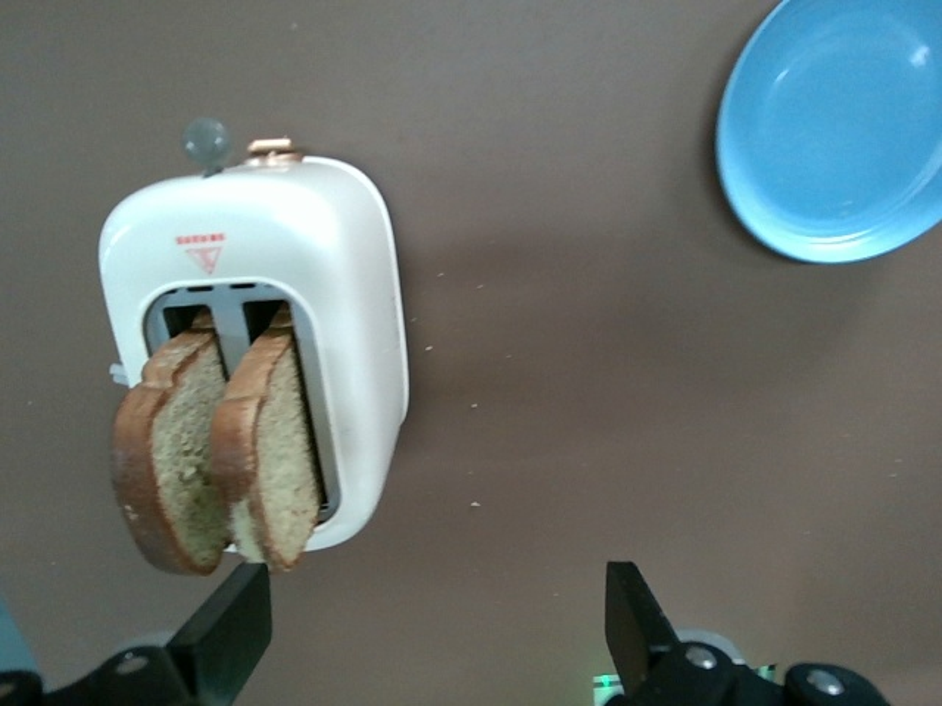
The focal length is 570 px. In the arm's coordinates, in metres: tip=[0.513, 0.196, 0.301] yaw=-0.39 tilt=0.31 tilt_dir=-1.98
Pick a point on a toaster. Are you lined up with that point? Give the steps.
Toaster: pixel (289, 227)
Where the gripper would land: (463, 284)
Error right in the picture ≈ -0.078 m
Error up in the picture ≈ 0.075 m
Picture right, in the arm's axes = (cos(yaw), sin(yaw)) = (cos(-0.39), sin(-0.39)) = (0.925, -0.380)
Picture up, in the arm's axes = (-sin(yaw), cos(yaw)) = (0.380, 0.925)
Move = error right × picture right + error up × picture up = -0.078 × (0.925, -0.380) + 0.075 × (0.380, 0.925) = (-0.044, 0.099) m
New position = tip + move = (0.513, 0.196) + (-0.044, 0.099) = (0.469, 0.295) m
Length of the move = √((-0.044)² + 0.099²) = 0.108 m
Lined up (within 0.02 m)? 0.108 ≥ 0.02, so no
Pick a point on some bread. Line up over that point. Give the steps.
Bread: pixel (168, 499)
Where the gripper would land: (463, 284)
Error right in the picture ≈ -0.128 m
Error up in the picture ≈ -0.032 m
Picture right, in the arm's axes = (cos(yaw), sin(yaw)) = (cos(-0.39), sin(-0.39)) = (0.925, -0.380)
Picture up, in the arm's axes = (-sin(yaw), cos(yaw)) = (0.380, 0.925)
Move = error right × picture right + error up × picture up = -0.128 × (0.925, -0.380) + (-0.032) × (0.380, 0.925) = (-0.131, 0.019) m
New position = tip + move = (0.513, 0.196) + (-0.131, 0.019) = (0.382, 0.215) m
Length of the move = √((-0.131)² + 0.019²) = 0.132 m
Lined up before moving (within 0.02 m)? 0.132 ≥ 0.02, so no
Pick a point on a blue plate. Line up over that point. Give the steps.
Blue plate: pixel (829, 131)
Where the gripper would land: (463, 284)
Error right in the picture ≈ 0.267 m
Error up in the picture ≈ 0.108 m
Picture right, in the arm's axes = (cos(yaw), sin(yaw)) = (cos(-0.39), sin(-0.39)) = (0.925, -0.380)
Picture up, in the arm's axes = (-sin(yaw), cos(yaw)) = (0.380, 0.925)
Move = error right × picture right + error up × picture up = 0.267 × (0.925, -0.380) + 0.108 × (0.380, 0.925) = (0.288, -0.002) m
New position = tip + move = (0.513, 0.196) + (0.288, -0.002) = (0.801, 0.194) m
Length of the move = √(0.288² + (-0.002)²) = 0.288 m
Lined up before moving (within 0.02 m)? 0.288 ≥ 0.02, so no
